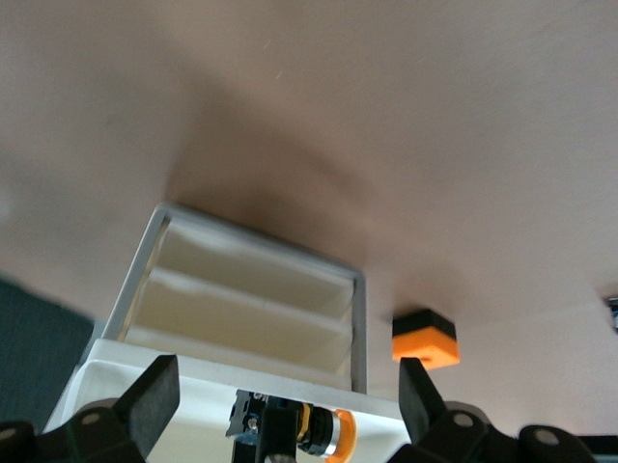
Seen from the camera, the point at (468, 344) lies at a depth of 0.663 m.
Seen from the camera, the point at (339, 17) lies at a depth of 0.265 m.
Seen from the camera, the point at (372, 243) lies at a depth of 0.467 m.
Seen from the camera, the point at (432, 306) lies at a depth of 0.573 m.
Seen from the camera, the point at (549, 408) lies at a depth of 0.894 m.
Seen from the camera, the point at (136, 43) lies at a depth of 0.297 m.
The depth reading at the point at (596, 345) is 0.616 m.
